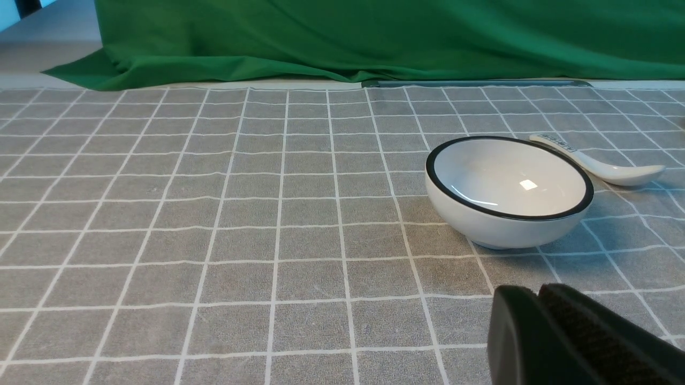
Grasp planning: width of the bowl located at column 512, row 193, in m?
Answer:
roughly 0.109 metres
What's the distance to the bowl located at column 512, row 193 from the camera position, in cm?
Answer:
roughly 37.2 centimetres
